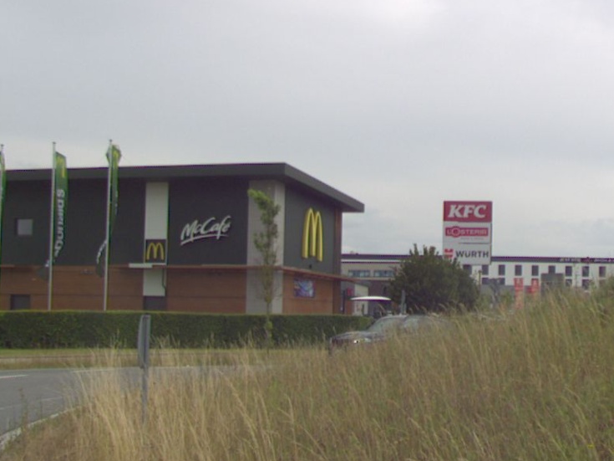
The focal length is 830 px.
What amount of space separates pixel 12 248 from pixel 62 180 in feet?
23.9

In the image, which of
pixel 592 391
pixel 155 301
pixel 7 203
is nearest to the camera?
pixel 592 391

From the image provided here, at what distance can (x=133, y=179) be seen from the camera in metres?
46.5

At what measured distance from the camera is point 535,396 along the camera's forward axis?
6.92 meters

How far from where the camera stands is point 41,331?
3507cm

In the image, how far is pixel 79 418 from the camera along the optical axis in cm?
1113

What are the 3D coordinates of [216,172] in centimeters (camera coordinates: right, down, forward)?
(-476, -295, 4498)

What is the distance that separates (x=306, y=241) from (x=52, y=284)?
1458 centimetres

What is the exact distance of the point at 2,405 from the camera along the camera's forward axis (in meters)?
14.1

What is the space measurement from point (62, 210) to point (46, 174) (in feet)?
11.9

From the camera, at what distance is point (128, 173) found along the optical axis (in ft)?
153

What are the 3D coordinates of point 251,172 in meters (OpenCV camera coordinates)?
(-2.84, -2.91, 44.34)

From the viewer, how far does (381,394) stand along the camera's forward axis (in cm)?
837

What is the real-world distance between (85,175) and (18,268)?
7.51 meters

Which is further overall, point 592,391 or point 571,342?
point 571,342

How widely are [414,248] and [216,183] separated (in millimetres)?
20161

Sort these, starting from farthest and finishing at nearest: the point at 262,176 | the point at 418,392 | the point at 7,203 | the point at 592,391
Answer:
the point at 7,203 > the point at 262,176 > the point at 418,392 > the point at 592,391

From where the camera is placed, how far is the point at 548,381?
23.8 ft

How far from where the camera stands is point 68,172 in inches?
1823

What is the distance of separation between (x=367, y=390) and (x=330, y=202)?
4291 centimetres

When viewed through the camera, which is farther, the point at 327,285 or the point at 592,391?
the point at 327,285

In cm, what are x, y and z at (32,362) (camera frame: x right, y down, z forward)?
(-953, 450, 2959)
